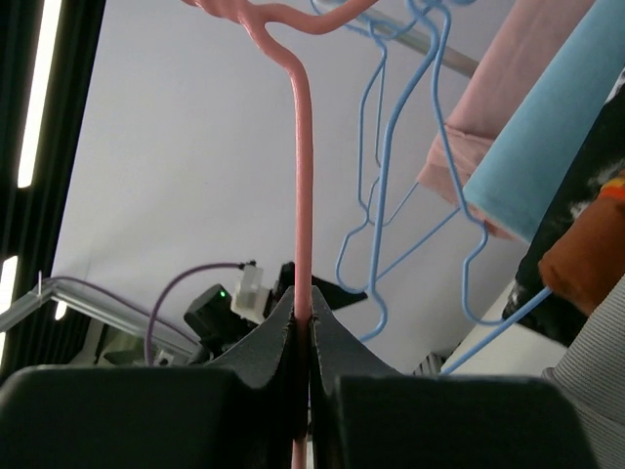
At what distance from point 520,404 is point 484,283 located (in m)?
0.880

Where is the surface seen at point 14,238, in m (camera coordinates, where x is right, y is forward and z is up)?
(-1.814, 2.300, -0.006)

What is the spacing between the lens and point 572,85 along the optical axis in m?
0.295

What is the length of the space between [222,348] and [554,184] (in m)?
0.460

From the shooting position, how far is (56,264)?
3.032ft

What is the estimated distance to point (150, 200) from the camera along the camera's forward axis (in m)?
0.828

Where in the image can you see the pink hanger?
(300,195)

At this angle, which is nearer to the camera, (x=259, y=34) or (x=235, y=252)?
(x=259, y=34)

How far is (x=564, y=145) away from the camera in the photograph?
30.7 centimetres

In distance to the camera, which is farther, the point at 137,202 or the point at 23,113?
the point at 23,113

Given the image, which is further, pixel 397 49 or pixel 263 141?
pixel 263 141

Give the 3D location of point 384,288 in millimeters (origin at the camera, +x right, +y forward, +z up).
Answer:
(161, 861, -114)

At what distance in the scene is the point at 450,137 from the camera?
0.447 m

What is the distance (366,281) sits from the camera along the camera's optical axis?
0.858 meters

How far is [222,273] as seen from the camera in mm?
888

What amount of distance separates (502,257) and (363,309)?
0.319 m

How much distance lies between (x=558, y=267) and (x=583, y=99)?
18.4 centimetres

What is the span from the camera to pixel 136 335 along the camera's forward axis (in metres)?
0.955
